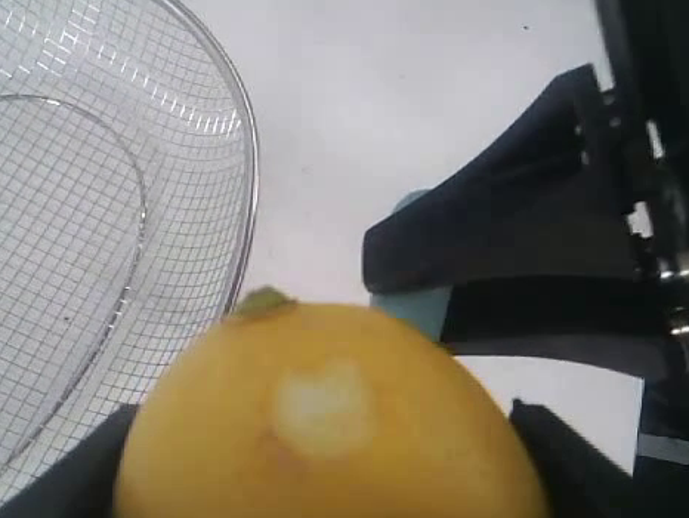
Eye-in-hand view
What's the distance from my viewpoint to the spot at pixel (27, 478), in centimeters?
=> ~30.2 centimeters
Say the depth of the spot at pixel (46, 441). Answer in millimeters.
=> ~310 millimeters
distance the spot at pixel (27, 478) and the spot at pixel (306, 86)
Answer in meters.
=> ~0.250 meters
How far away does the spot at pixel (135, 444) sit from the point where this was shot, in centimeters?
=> ~9.0 centimeters
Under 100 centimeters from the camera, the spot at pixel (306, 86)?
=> yes
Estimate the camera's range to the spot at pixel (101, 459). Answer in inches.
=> ~3.7 inches
